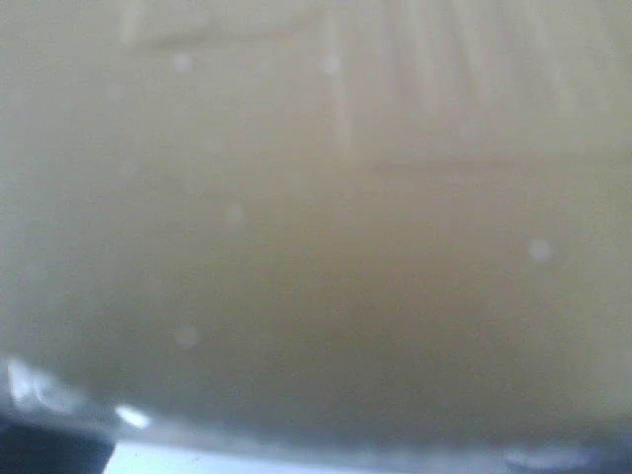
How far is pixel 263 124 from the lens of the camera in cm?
19.1

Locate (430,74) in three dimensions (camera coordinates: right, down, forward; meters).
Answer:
(0.052, -0.063, 0.219)

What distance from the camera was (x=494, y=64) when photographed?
21.5 cm

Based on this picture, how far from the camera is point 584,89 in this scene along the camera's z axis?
0.663 feet

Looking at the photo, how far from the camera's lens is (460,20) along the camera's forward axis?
0.23 meters

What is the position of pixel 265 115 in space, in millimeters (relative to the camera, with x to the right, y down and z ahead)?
(-21, -41, 201)

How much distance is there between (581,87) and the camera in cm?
20.3

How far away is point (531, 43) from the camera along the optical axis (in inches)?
8.52

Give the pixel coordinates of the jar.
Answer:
[316, 216]

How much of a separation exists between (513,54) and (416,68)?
0.137 ft

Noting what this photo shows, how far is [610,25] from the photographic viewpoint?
21.3 cm

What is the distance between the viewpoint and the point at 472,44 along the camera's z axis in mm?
222
